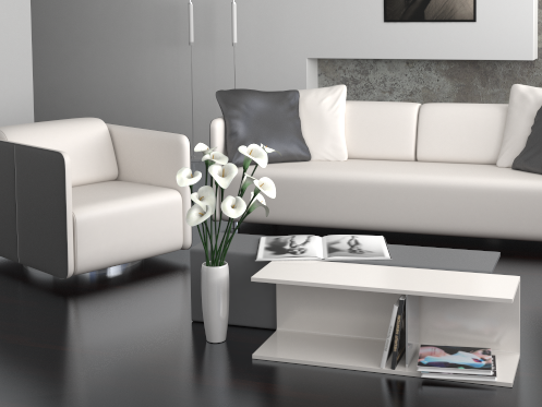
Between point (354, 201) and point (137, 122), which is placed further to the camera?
point (137, 122)

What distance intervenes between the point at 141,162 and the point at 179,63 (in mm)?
3262

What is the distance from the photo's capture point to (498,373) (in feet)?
11.6

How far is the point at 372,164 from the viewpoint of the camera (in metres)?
5.73

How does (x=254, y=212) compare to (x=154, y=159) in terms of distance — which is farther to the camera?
(x=254, y=212)

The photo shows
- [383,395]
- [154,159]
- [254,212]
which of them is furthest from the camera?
[254,212]

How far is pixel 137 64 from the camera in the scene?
28.0 feet

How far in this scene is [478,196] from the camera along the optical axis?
5.19 m

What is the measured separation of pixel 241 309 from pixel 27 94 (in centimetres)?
382

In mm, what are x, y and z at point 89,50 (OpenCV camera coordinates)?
(-1651, -1388, 8697)

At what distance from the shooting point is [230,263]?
4.08 metres

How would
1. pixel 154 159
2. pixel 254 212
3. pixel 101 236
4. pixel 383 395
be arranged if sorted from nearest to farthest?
1. pixel 383 395
2. pixel 101 236
3. pixel 154 159
4. pixel 254 212

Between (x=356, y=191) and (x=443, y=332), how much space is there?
5.68 feet

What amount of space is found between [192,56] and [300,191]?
10.4 ft

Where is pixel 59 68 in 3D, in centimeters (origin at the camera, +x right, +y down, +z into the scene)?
(-196, -125, 886)

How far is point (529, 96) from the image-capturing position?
557 cm

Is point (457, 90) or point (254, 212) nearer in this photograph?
point (254, 212)

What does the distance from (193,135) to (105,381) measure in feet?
15.8

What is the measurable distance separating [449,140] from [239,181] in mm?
1292

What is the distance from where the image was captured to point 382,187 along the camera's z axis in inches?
211

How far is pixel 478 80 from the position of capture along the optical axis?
7712mm

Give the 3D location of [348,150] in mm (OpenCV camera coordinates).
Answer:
(481, -332, 5967)

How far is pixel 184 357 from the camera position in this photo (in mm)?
3803
